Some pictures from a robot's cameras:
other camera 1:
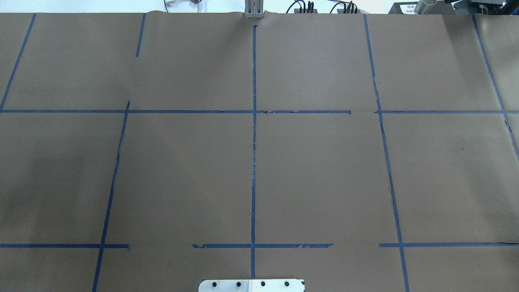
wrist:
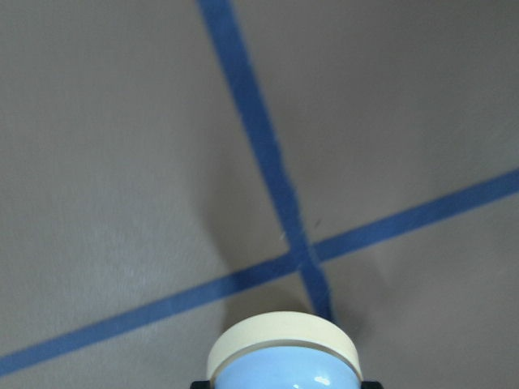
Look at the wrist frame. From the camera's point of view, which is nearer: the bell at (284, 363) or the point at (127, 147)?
bell at (284, 363)
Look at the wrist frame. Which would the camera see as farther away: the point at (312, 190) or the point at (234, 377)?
point at (312, 190)
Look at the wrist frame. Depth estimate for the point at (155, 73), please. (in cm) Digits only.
15.4
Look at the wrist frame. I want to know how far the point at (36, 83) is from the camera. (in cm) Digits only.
15.5
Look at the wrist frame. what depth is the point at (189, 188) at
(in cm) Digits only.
16.8
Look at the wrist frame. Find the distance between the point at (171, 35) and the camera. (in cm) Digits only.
15.1
